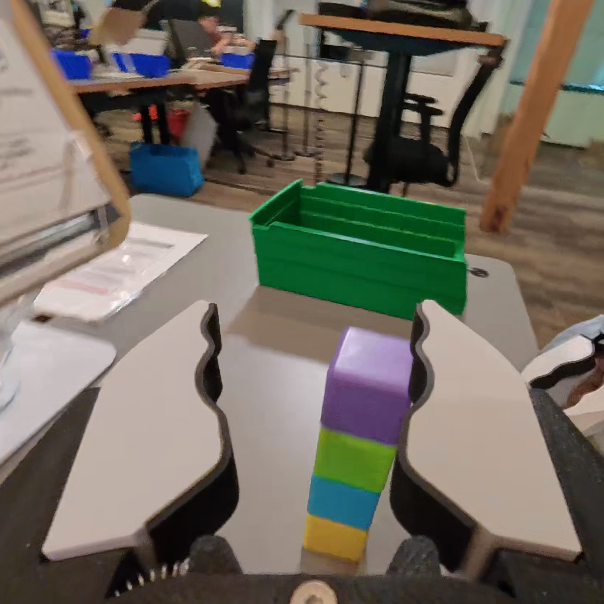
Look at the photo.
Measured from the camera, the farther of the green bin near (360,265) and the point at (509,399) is the green bin near (360,265).
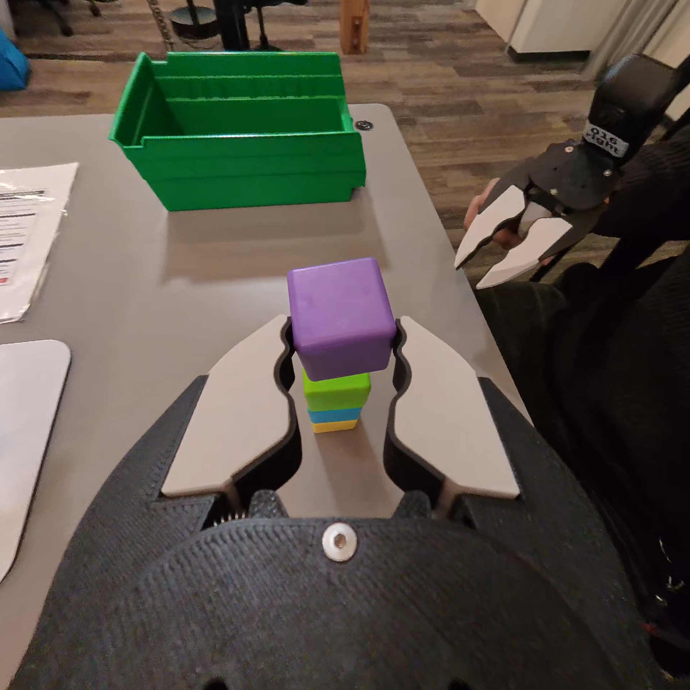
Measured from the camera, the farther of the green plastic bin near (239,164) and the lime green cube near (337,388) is the green plastic bin.
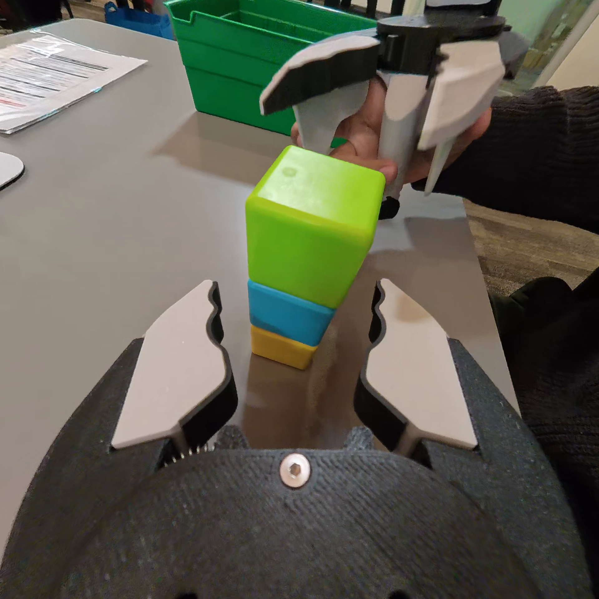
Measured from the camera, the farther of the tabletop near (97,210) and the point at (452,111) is the tabletop near (97,210).
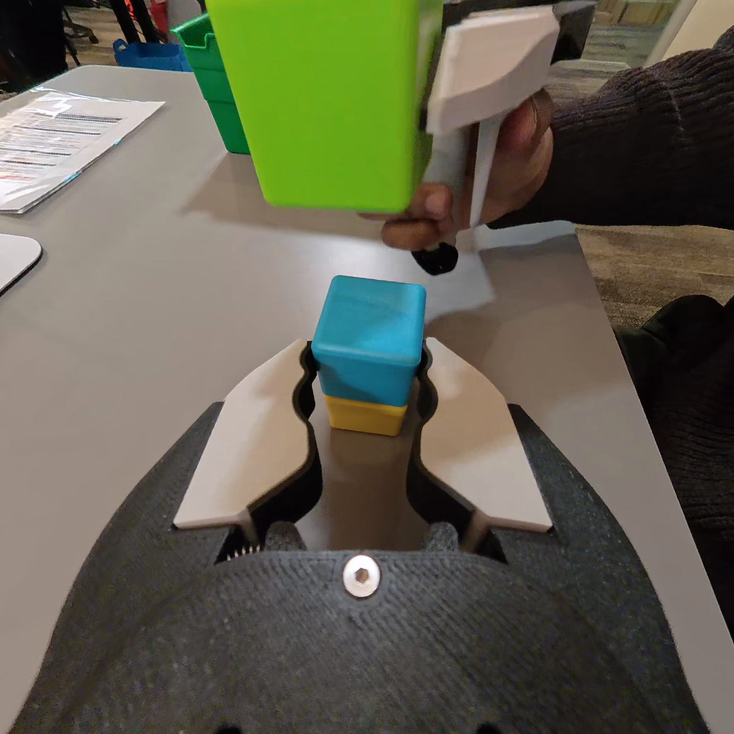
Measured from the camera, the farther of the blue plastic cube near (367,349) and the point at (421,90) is the blue plastic cube near (367,349).
